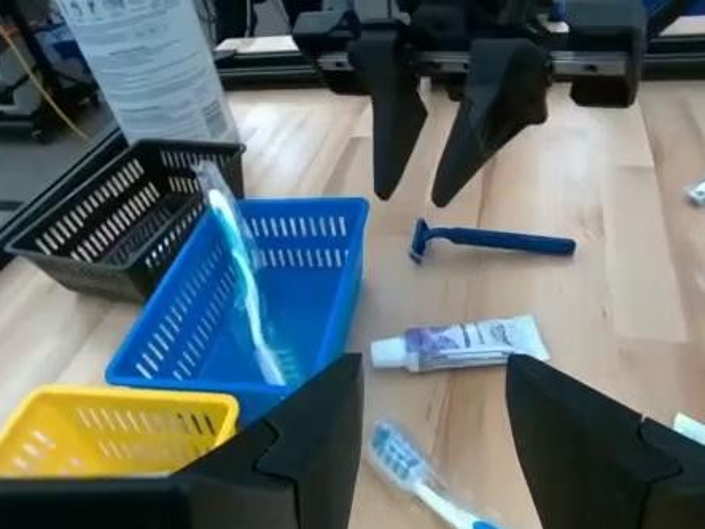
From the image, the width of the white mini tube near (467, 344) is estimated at 2.4cm.
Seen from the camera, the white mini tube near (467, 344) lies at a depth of 29.4cm.
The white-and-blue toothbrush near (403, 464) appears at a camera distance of 24.7cm.
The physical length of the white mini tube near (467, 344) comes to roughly 10.1cm.
